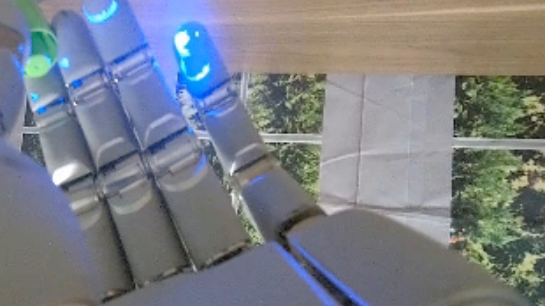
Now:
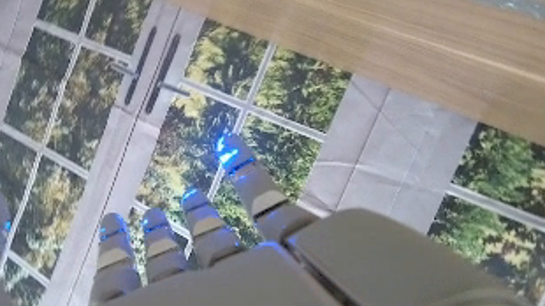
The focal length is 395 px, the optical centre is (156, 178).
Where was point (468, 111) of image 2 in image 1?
[442, 68]
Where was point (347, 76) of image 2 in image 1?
[322, 78]
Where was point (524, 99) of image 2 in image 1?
[489, 35]
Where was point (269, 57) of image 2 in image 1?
[246, 85]
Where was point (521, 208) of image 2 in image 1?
[528, 137]
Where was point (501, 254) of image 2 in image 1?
[530, 185]
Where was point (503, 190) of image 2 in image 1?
[505, 127]
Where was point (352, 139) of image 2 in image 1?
[347, 131]
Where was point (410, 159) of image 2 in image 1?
[407, 129]
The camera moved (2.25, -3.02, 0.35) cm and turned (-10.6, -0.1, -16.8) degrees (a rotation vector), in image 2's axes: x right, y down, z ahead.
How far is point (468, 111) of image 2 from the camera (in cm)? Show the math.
Same point in image 1: (442, 68)
Lens distortion: small, but non-square pixels can throw off triangulation
Estimated depth ≈ 44.6 cm
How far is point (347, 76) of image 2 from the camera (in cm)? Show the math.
Same point in image 1: (322, 78)
Lens distortion: small, but non-square pixels can throw off triangulation
Estimated depth ≈ 52.2 cm
